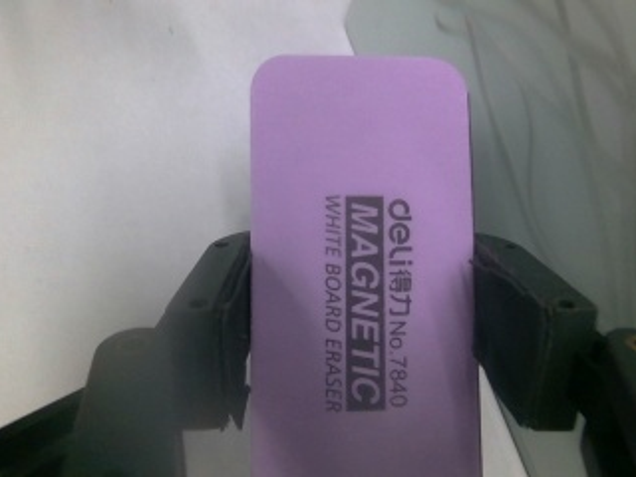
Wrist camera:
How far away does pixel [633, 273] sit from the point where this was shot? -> 0.093 meters.
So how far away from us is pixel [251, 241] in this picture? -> 0.091 meters.
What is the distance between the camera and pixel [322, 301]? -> 0.082 meters.
